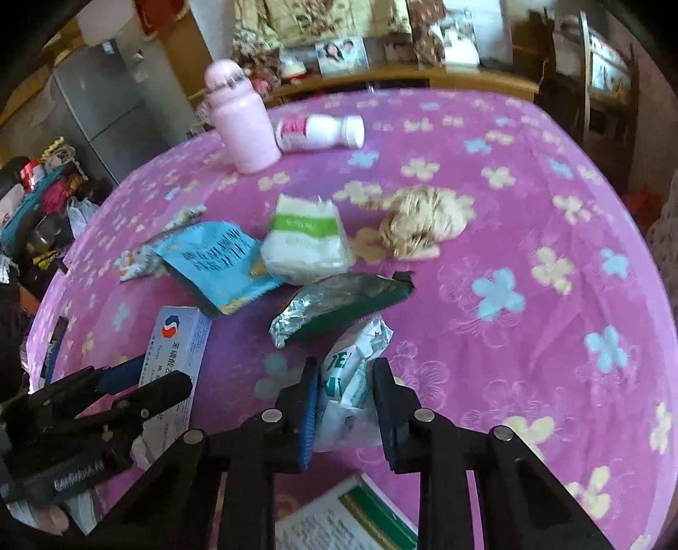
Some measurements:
Q1. Does the spot at column 282, row 300 sit beyond the 5.2 in mark from the camera? Return a boolean.
A1. true

Q2. Does the spot at column 451, row 305 sit beyond the 10 in mark from the camera? Return a boolean.
A2. false

Q3. Does the spot at column 169, row 114 sit beyond the 30 in mark from the camera? Return a boolean.
A3. true

Q4. Does the spot at column 248, row 211 sit beyond the 4.8 in mark from the camera? Return a boolean.
A4. true

Q5. Does the spot at column 421, row 303 sit beyond the 4 in mark from the camera? Return a boolean.
A5. true

Q6. Does the spot at column 432, row 91 sit beyond the 30 in mark from the camera? Return a boolean.
A6. false

Q7. Work out how far the spot at column 414, row 326 is from the camera's viewpoint. Answer in inches.
A7. The depth is 5.9 in.

Q8. Find the real distance, not the image one, between the spot at column 414, row 326 and the spot at column 169, row 114. Answer in inches.
A8. approx 92.0 in

